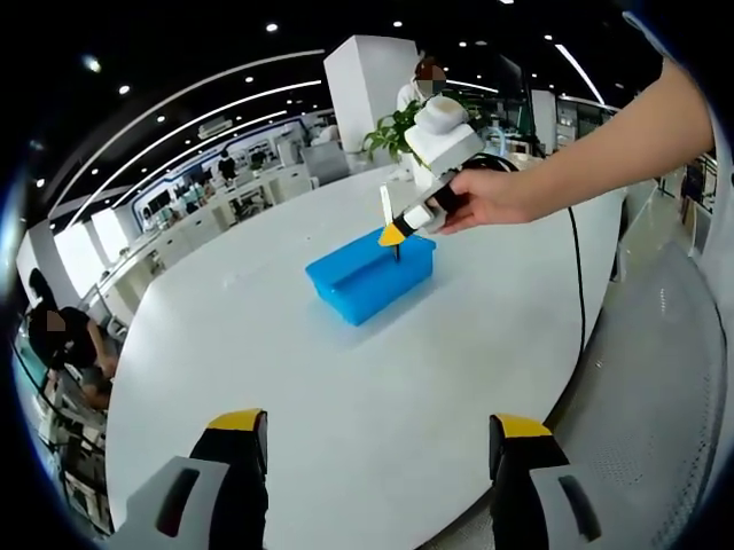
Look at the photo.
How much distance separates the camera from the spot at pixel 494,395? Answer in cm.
I'd estimate 21.0 centimetres.
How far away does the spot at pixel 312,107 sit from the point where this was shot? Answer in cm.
396.4 centimetres, roughly.
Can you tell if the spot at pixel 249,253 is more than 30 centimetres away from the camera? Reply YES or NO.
YES.
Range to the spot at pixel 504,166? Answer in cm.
21.6 centimetres or so.
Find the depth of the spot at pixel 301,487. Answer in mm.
It's roughly 167 millimetres from the lens.
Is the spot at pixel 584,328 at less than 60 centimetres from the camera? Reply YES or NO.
YES.
